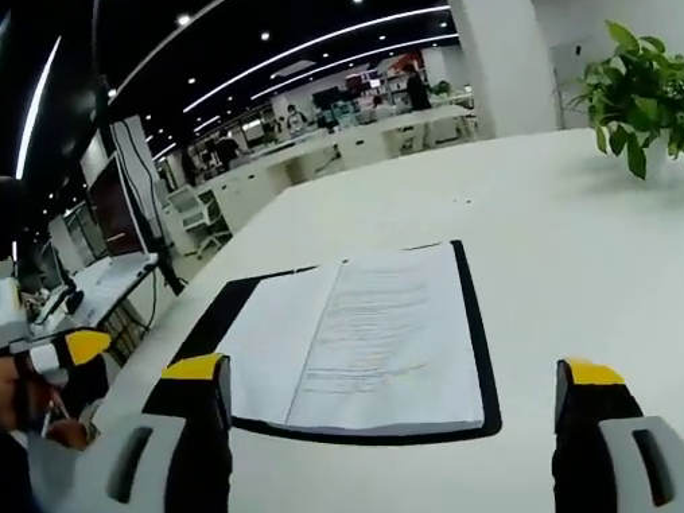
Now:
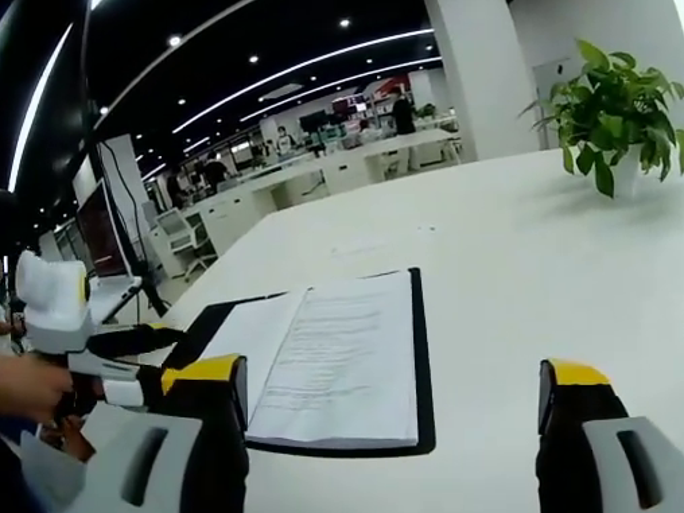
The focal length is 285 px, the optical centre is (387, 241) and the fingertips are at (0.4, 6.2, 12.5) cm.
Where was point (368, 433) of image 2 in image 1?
[430, 416]
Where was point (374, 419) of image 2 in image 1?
[436, 401]
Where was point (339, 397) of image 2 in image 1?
[394, 378]
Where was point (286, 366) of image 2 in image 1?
[327, 346]
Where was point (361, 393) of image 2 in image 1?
[418, 373]
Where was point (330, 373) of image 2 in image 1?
[380, 352]
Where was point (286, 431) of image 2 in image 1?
[336, 418]
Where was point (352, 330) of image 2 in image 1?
[399, 304]
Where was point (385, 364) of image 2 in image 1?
[440, 340]
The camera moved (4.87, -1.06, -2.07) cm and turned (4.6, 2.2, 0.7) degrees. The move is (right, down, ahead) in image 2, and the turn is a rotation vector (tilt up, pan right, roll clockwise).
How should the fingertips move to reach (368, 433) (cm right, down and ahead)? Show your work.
In image 1: (430, 416)
Lens distortion: too large to triangulate
Estimated depth: about 21.5 cm
Right of the camera: about -1.7 cm
Down from the camera: about 17.3 cm
Offset = (right, down, depth) - fingertips = (-1.7, 17.3, 21.5) - (0.4, 6.2, 12.5) = (-2.1, 11.1, 9.0) cm
If I closed now, would that point be between the fingertips? no
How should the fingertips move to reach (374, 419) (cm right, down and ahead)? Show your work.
In image 1: (436, 401)
Lens distortion: too large to triangulate
Estimated depth: about 22.9 cm
Right of the camera: about -1.2 cm
Down from the camera: about 16.6 cm
Offset = (right, down, depth) - fingertips = (-1.2, 16.6, 22.9) - (0.4, 6.2, 12.5) = (-1.6, 10.4, 10.4) cm
If I closed now, would that point be between the fingertips? no
